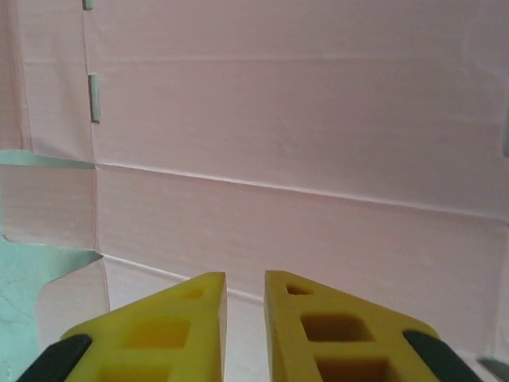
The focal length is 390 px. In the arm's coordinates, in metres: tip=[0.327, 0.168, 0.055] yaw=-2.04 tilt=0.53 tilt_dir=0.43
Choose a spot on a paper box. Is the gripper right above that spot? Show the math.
Paper box: at (302, 106)
Where the gripper would land: (297, 233)
Gap right in the image ≈ 0.002 m
Gap up in the image ≈ 0.042 m
Image right, in the arm's axes = (cos(yaw), sin(yaw)) = (cos(-2.04), sin(-2.04)) = (-0.452, -0.892)
Image up, in the arm's axes = (-sin(yaw), cos(yaw)) = (0.892, -0.452)
Move = gap right * image right + gap up * image up = 0.002 * (-0.452, -0.892) + 0.042 * (0.892, -0.452) = (0.037, -0.021) m
New position = tip + move = (0.327, 0.168) + (0.037, -0.021) = (0.364, 0.147) m
Distance to move = sqrt(0.037^2 + (-0.021)^2) = 0.043 m
Lined up (within 0.02 m)? 0.043 >= 0.02, so no
